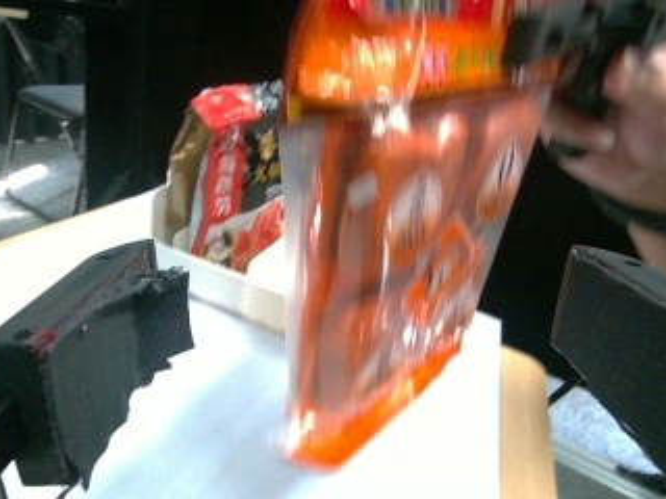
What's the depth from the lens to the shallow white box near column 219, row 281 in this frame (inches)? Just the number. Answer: 16.5
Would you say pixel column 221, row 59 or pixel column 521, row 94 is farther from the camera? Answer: pixel column 221, row 59
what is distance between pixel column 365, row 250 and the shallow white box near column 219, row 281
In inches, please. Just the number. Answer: 10.6
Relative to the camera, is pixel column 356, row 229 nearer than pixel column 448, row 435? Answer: yes
